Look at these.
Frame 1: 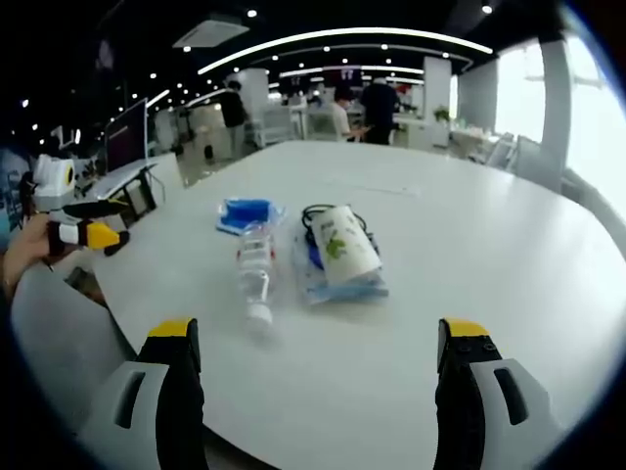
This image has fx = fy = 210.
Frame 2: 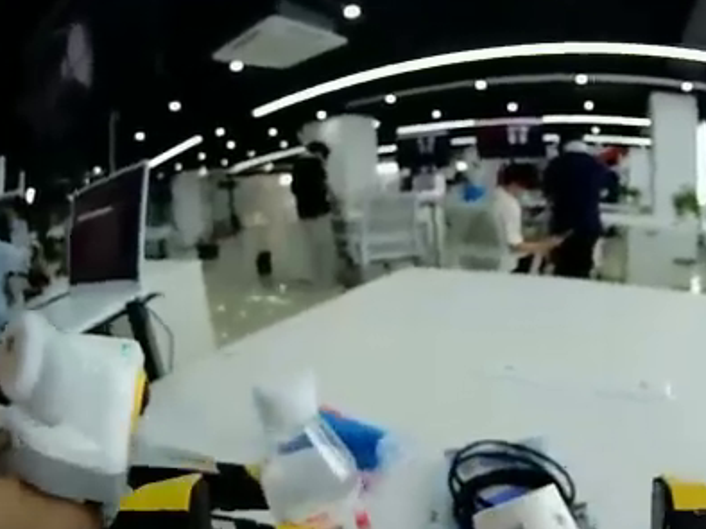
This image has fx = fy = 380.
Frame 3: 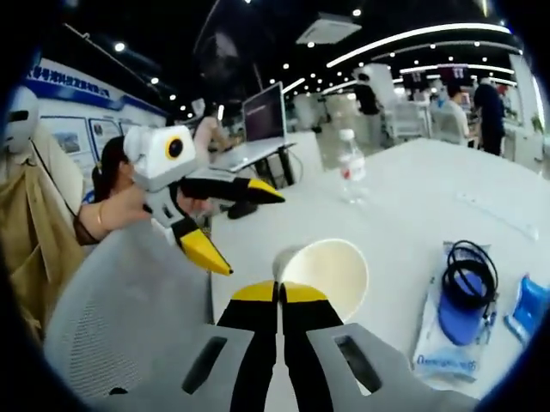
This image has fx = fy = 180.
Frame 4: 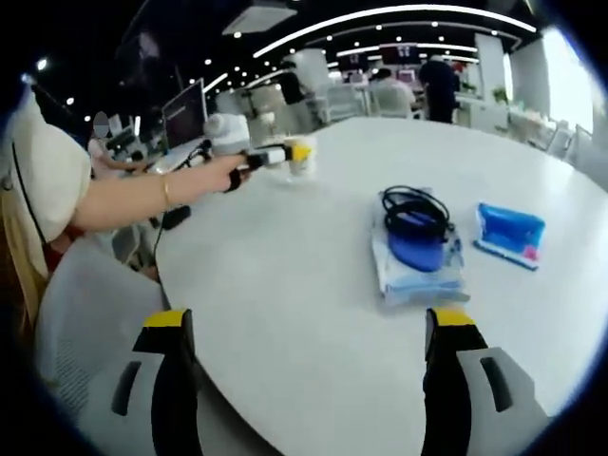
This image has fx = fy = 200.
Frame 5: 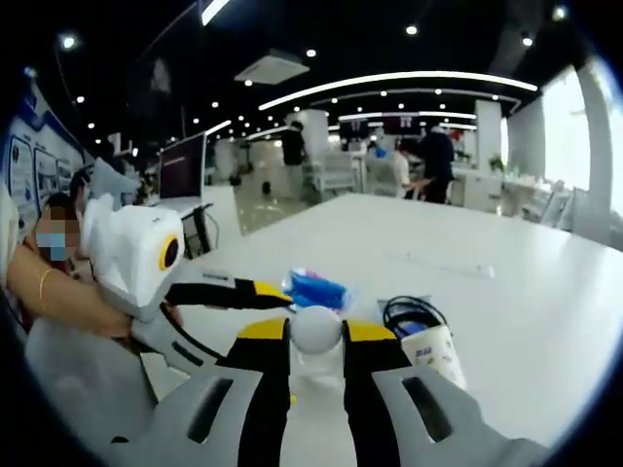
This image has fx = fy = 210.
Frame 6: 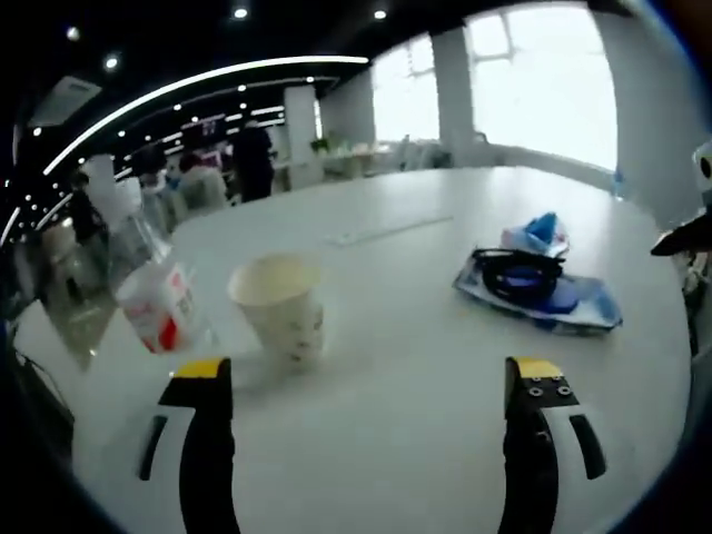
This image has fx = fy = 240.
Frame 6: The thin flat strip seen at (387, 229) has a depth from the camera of 43 cm.
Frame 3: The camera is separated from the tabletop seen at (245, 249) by 38 cm.
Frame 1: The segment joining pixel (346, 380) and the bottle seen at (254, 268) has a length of 16 cm.
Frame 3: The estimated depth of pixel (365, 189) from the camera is 47 cm.
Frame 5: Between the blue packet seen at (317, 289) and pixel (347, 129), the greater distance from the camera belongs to pixel (347, 129).
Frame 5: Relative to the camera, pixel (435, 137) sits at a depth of 203 cm.
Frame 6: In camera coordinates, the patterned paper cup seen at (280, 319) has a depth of 14 cm.
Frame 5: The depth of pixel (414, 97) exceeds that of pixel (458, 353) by 402 cm.
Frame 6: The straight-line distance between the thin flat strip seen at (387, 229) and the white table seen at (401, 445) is 36 cm.
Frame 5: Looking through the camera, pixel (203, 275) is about 17 cm away.
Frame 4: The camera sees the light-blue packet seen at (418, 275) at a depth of 20 cm.
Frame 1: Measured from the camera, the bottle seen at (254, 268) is 23 cm away.
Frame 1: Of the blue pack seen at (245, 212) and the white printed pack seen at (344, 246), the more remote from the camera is the blue pack.
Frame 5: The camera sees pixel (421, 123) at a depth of 258 cm.
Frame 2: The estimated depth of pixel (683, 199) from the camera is 238 cm.
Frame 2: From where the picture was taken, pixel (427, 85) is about 495 cm away.
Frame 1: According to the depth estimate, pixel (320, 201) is 47 cm from the camera.
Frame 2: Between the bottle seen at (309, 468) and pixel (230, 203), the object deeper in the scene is pixel (230, 203).
